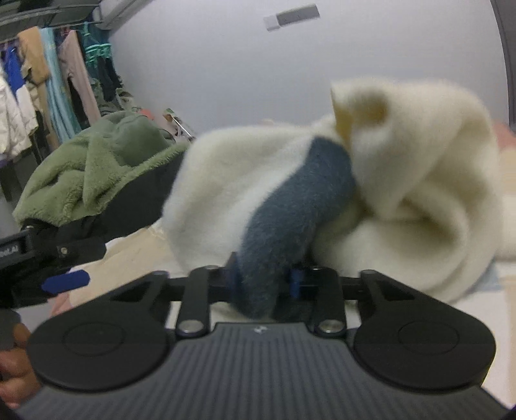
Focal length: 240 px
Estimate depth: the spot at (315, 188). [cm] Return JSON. {"answer_cm": 14.6}
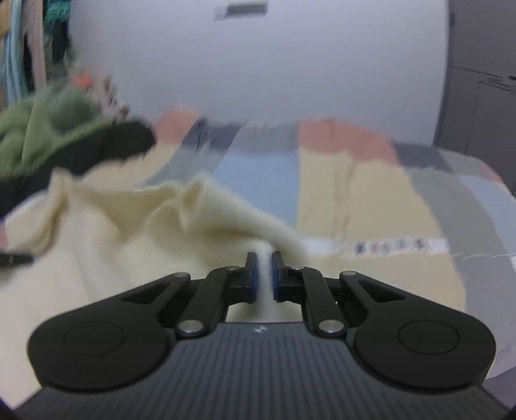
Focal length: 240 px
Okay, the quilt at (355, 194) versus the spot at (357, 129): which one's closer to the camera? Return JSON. {"answer": "quilt at (355, 194)"}
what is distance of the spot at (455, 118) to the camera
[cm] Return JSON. {"answer_cm": 104.9}
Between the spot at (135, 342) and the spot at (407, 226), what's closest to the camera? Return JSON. {"answer": "spot at (135, 342)"}
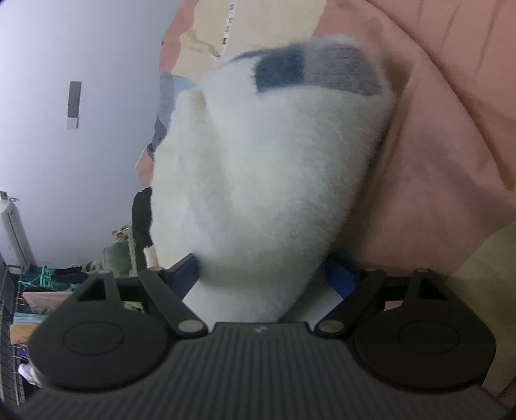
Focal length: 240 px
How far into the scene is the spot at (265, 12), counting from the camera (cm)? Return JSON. {"answer_cm": 19.2}
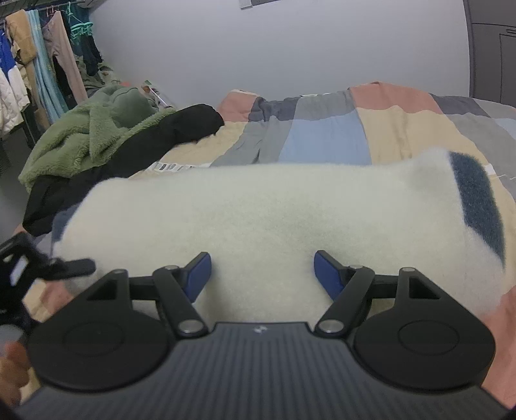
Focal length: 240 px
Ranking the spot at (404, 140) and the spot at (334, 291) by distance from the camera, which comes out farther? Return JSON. {"answer": "spot at (404, 140)"}
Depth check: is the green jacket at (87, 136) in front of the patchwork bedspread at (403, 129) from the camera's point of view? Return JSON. {"answer": false}
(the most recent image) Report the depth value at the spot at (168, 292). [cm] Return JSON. {"answer_cm": 7.3}
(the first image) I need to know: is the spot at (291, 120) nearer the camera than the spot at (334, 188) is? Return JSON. {"answer": false}
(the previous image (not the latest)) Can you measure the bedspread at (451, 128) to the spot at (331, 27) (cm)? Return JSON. {"answer_cm": 10.9}
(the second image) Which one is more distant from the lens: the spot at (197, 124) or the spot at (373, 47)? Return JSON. {"answer": "spot at (373, 47)"}
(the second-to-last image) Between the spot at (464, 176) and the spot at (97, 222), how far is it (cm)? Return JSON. {"answer_cm": 230.9}
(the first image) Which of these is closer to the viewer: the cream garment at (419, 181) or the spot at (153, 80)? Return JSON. {"answer": "cream garment at (419, 181)"}
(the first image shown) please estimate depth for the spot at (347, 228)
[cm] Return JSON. {"answer_cm": 15.8}
